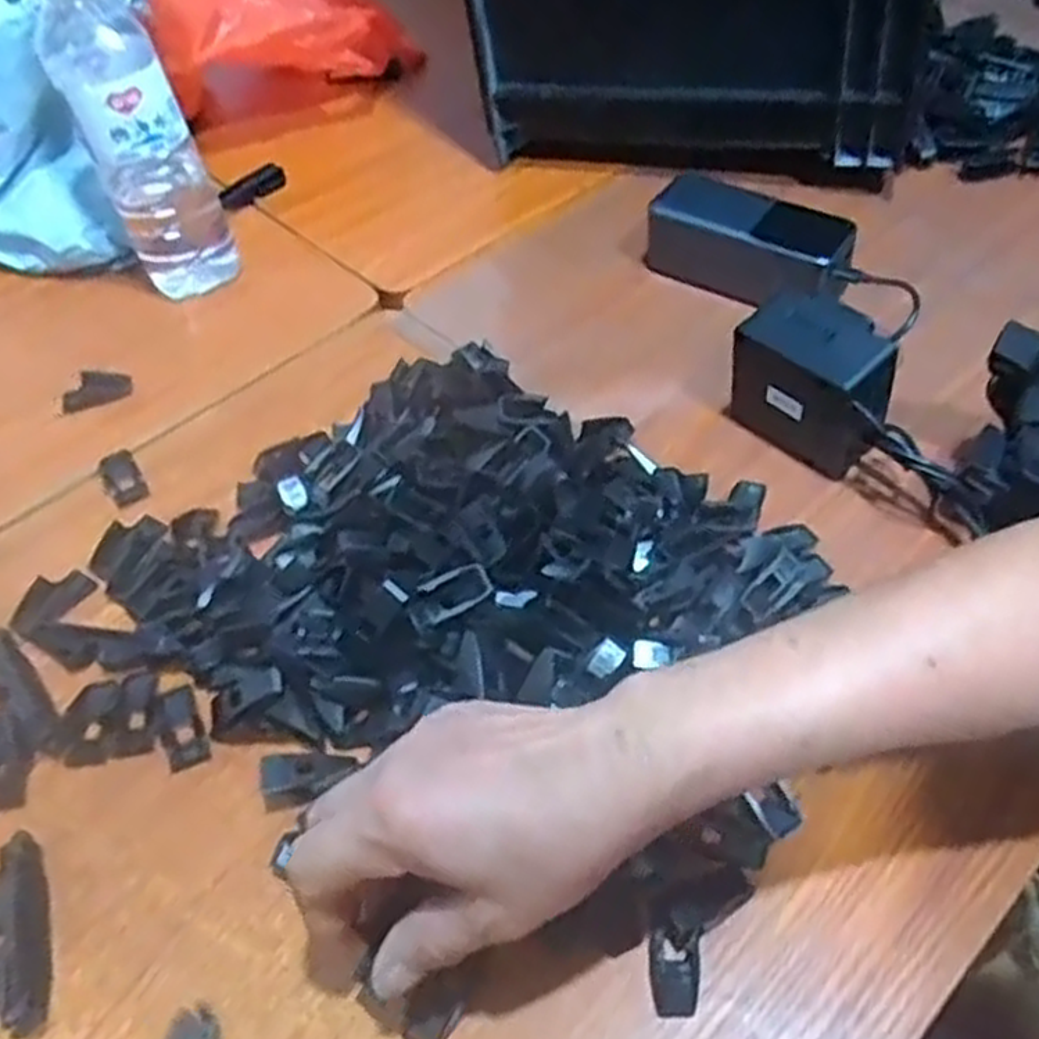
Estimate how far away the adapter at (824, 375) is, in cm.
53.6
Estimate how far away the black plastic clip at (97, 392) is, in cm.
60.0
